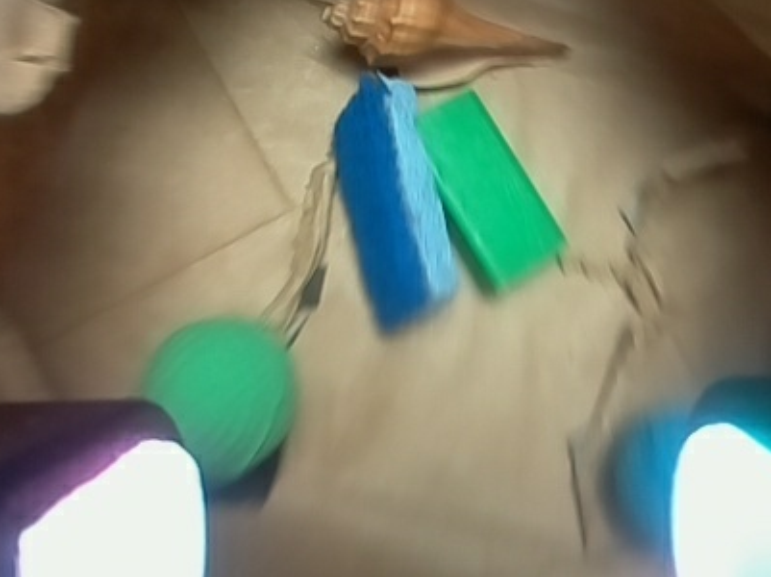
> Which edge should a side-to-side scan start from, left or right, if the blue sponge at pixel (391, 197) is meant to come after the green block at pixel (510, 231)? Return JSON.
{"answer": "right"}
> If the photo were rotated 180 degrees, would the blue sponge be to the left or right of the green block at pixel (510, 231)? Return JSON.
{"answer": "right"}
